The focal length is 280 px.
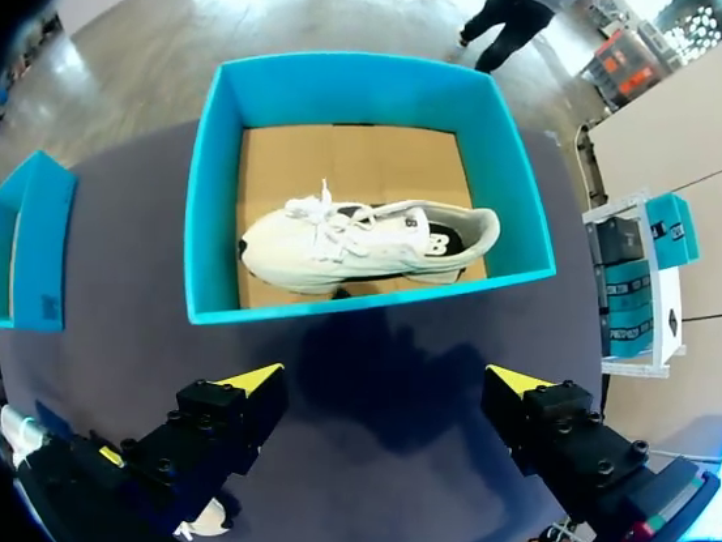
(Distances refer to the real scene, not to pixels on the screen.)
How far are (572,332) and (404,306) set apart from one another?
1.169 feet

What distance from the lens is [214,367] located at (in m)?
0.314

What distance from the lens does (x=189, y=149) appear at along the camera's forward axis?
0.353 meters

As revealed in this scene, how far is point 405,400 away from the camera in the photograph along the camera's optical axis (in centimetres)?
34.5

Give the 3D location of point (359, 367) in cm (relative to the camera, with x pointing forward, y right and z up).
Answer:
(34.4, -0.3, -12.6)

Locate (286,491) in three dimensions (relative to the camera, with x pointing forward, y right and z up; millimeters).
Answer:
(296, -118, -320)

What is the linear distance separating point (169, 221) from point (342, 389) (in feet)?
1.137

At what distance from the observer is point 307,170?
1.216 ft

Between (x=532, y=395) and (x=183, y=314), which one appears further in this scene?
(x=183, y=314)

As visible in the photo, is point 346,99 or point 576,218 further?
point 576,218

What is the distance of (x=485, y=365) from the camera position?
0.369 metres

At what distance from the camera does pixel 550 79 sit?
177.8cm

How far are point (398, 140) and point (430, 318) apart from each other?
0.278 metres

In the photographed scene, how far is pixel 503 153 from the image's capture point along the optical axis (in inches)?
12.22

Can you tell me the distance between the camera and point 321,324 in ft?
1.134

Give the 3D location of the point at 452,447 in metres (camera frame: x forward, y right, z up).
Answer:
(0.341, 0.133, -0.271)

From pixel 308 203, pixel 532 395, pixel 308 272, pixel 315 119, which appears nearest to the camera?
pixel 532 395

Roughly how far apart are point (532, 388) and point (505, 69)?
2636 mm

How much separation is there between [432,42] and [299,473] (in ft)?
8.321

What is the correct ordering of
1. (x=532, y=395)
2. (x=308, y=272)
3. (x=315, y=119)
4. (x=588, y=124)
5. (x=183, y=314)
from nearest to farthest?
(x=532, y=395)
(x=308, y=272)
(x=183, y=314)
(x=315, y=119)
(x=588, y=124)

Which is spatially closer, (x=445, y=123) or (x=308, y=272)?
(x=308, y=272)

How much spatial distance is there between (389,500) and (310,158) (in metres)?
0.532

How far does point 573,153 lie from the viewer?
5.282 ft
